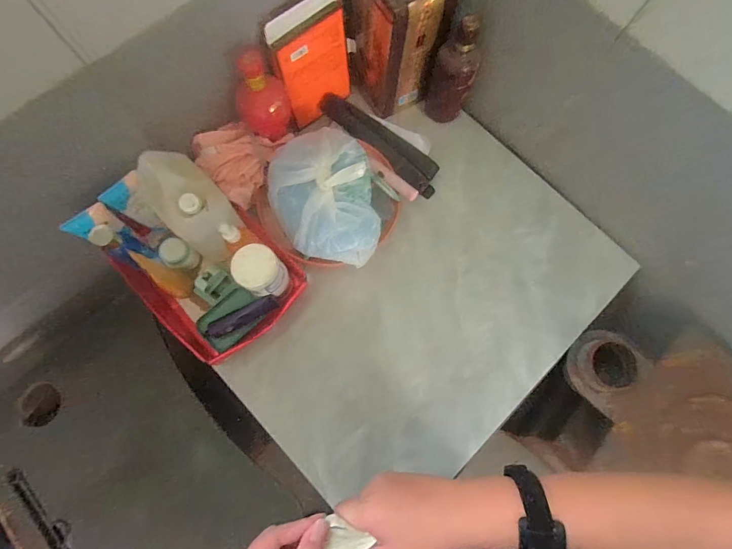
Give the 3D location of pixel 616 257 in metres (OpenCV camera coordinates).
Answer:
(0.536, -0.037, 0.812)

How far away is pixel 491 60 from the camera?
0.721m

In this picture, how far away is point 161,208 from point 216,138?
210 mm

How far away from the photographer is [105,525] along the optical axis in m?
0.712

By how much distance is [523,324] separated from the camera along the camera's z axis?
2.586ft

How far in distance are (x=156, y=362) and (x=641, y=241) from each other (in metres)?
1.217

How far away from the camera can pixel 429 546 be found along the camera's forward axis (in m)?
0.331

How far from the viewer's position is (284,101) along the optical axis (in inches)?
28.59

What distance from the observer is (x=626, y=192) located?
2.504ft

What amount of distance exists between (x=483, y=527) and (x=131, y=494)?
2.404ft

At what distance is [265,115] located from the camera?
70.7cm

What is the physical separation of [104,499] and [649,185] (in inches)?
47.38

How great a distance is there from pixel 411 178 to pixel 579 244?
15.31 inches

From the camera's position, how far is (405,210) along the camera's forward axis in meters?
0.833

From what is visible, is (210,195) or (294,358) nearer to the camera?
(210,195)

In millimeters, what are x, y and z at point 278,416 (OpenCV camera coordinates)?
(-167, 269, 722)

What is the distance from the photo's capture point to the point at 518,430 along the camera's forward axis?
3.716 feet

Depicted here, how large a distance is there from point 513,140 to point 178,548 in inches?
43.01

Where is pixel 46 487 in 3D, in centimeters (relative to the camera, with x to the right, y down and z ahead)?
(-60.3, 40.2, 71.7)

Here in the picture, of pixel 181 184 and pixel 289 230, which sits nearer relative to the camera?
pixel 181 184
